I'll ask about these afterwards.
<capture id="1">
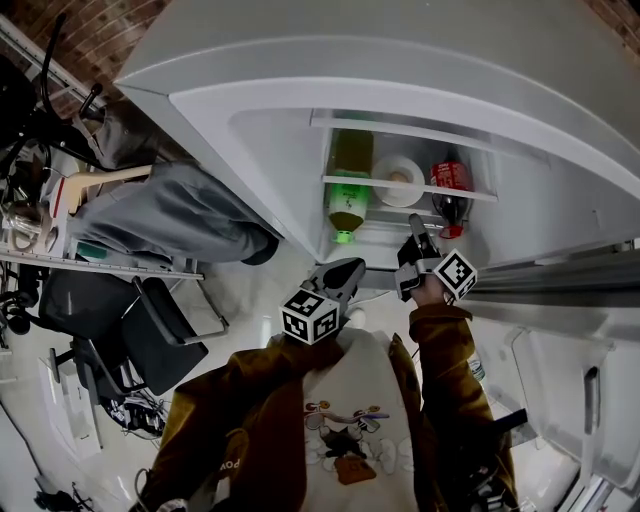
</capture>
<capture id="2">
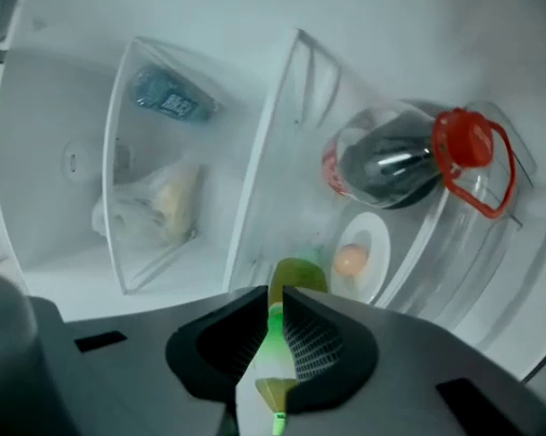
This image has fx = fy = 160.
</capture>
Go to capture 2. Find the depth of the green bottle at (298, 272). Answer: The depth of the green bottle at (298, 272) is 0.30 metres.
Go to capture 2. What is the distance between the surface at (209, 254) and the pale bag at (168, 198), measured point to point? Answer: The real-world distance between the surface at (209, 254) and the pale bag at (168, 198) is approximately 0.19 metres.
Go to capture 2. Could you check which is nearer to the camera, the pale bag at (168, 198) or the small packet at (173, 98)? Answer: Between the pale bag at (168, 198) and the small packet at (173, 98), the one that comes first in depth is the small packet.
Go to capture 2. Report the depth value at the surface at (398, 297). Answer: The camera sees the surface at (398, 297) at a depth of 0.14 metres.
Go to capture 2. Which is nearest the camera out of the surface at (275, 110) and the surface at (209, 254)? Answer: Out of the surface at (275, 110) and the surface at (209, 254), closest to the camera is the surface at (275, 110).
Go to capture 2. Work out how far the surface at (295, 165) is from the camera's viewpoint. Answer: The camera depth at the surface at (295, 165) is 0.39 metres.
